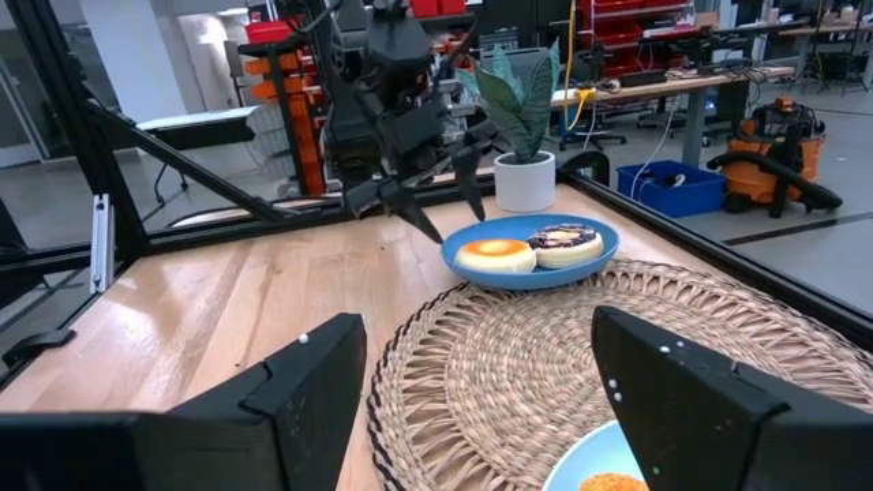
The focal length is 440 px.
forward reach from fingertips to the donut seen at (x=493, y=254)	32.7cm
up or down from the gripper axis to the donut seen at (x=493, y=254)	down
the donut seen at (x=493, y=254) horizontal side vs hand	right
